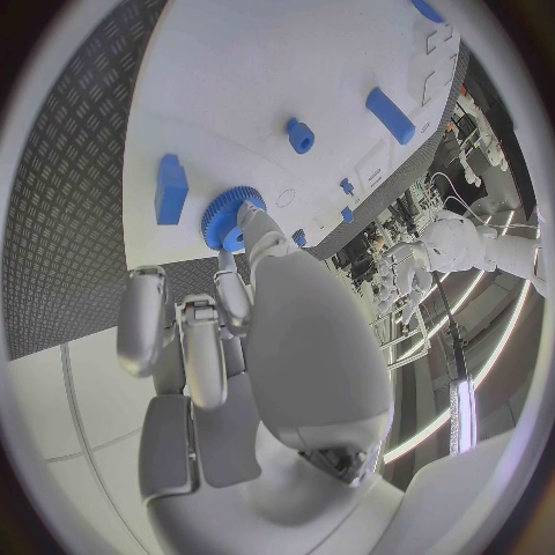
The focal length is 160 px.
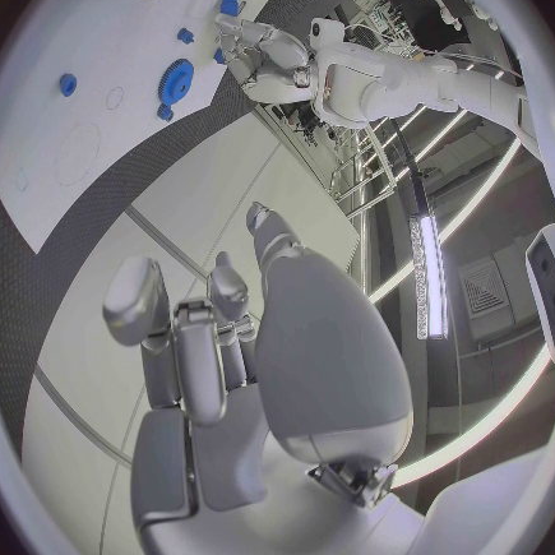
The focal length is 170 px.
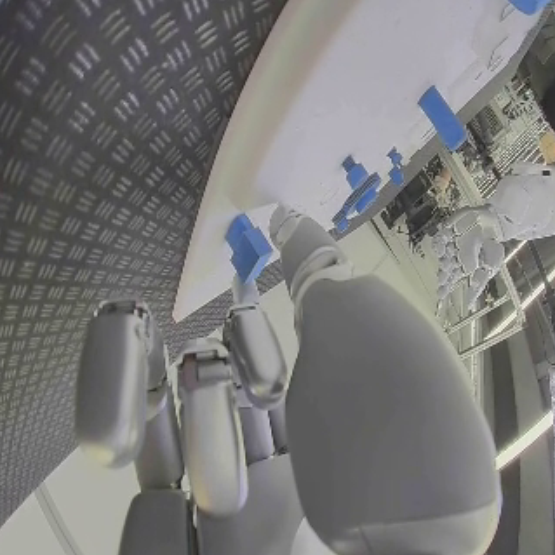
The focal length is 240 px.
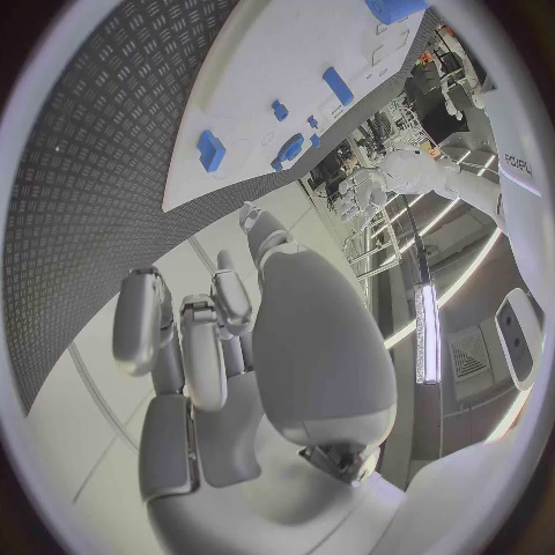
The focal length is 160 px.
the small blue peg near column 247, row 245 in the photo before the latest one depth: 12.9 centimeters
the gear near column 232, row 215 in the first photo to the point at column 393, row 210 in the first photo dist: 89.7 centimeters
